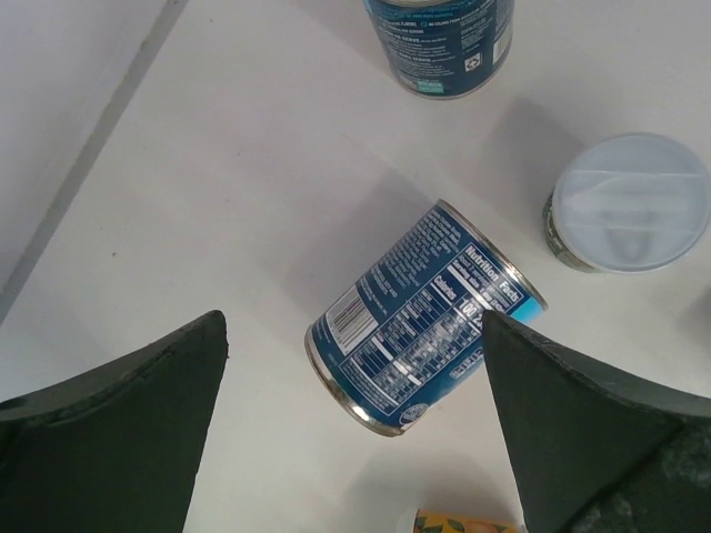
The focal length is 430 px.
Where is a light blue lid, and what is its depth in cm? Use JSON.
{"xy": [633, 197], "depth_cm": 20.4}
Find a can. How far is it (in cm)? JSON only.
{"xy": [393, 347], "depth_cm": 21.7}
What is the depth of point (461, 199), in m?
0.293
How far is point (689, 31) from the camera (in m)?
0.260
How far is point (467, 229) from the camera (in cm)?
21.2
